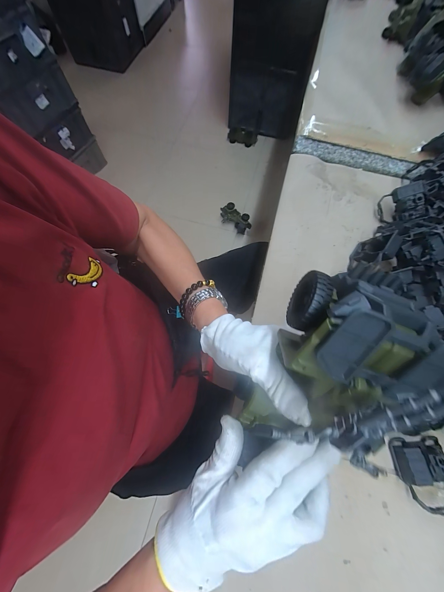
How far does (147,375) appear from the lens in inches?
9.67

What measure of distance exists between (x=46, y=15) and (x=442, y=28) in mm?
2070

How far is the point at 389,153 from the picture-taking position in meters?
0.483

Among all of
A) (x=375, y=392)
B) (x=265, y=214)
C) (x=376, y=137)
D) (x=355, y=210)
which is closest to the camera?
(x=375, y=392)

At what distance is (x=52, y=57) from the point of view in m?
0.848

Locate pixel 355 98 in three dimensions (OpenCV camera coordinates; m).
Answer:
(0.470, -0.698, 0.758)

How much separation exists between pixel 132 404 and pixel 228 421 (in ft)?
0.336

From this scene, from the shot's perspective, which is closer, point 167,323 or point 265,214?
point 167,323

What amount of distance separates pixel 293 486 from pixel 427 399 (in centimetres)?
12.3

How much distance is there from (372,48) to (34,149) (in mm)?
1088

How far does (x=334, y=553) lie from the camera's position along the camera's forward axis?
0.256 m

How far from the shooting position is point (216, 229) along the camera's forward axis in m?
1.252

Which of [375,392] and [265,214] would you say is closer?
[375,392]

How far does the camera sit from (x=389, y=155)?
1.580 ft

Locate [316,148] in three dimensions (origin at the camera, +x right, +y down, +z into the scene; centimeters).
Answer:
(21.4, -33.6, 48.8)

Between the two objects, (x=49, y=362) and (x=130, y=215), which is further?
(x=130, y=215)

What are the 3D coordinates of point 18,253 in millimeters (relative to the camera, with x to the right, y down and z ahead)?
(-142, -30, 150)

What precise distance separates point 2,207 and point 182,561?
293 mm

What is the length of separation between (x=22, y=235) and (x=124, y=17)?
195.7 centimetres

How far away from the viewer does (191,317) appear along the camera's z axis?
0.842 ft

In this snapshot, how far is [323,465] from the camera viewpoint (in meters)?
0.161

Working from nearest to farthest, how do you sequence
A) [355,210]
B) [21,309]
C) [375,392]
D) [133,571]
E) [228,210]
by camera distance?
[375,392] < [21,309] < [133,571] < [355,210] < [228,210]

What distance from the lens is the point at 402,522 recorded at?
0.880 feet
